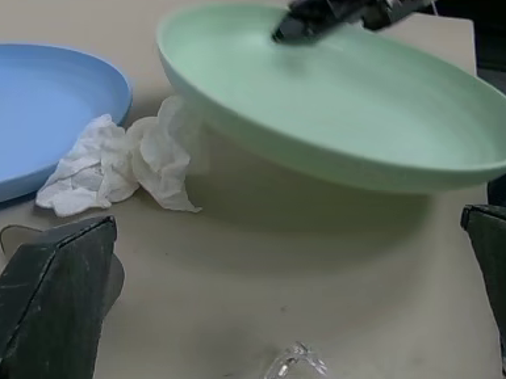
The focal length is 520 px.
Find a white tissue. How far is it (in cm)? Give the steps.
Pixel: (111, 161)
Endpoints: (63, 158), (202, 154)
Apparent span = √((202 − 63)² + (158 − 154)²) = 139 px
Real span ≈ 7.1 cm
Distance from the camera = focal length × real span / apparent span = 520 × 7.1 / 139 = 26.6 cm
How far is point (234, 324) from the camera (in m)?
0.202
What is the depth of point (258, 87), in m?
0.316
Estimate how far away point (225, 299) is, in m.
0.212
